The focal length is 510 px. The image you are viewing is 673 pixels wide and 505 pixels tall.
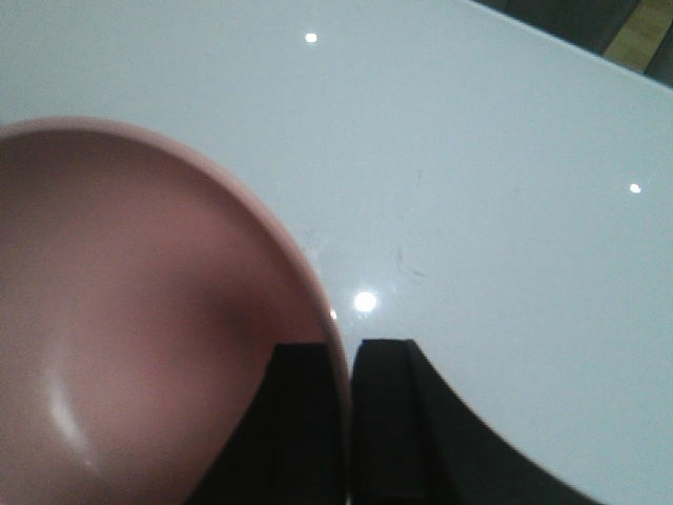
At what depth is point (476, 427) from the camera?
0.09 metres

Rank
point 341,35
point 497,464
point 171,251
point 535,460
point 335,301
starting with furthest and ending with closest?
point 341,35 > point 335,301 > point 535,460 > point 171,251 > point 497,464

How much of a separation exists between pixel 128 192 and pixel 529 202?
1.232 feet

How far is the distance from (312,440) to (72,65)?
0.55m

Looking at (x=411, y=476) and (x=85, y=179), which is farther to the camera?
(x=85, y=179)

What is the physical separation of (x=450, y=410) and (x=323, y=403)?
2.4 centimetres

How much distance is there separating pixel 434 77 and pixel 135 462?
1.575 feet

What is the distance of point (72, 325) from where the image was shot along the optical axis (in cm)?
17.9

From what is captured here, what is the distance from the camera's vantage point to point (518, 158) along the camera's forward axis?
48.6cm

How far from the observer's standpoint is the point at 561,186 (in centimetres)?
46.9

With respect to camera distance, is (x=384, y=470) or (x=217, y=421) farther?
(x=217, y=421)

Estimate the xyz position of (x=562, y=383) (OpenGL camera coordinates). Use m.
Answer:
(0.153, -0.098, -0.358)

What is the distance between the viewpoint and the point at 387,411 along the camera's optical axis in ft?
0.33

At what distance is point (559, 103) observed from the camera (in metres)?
0.54

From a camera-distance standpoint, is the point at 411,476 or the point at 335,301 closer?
the point at 411,476

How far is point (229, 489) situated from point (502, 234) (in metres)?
0.40

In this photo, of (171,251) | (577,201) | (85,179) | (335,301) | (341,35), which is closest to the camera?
(85,179)

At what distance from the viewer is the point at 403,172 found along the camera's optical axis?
46.5 cm

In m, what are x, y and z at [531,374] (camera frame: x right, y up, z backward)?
(0.133, -0.092, -0.360)

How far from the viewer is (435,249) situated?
0.42 metres

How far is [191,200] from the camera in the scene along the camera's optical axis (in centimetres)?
16.2

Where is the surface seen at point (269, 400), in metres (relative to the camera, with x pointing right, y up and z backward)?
(-0.014, -0.031, -0.101)

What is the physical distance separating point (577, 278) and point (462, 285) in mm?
95
